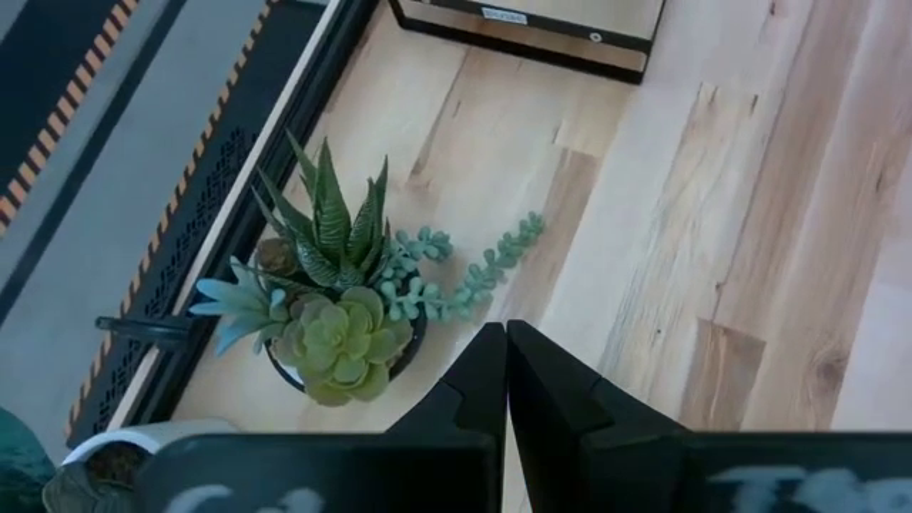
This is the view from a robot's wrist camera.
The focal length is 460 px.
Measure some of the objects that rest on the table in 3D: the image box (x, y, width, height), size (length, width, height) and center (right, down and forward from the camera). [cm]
- green succulent plant: [255, 133, 134, 161], [13.9, 7.4, 11.7], [-9.9, -1.7, 29.3] cm

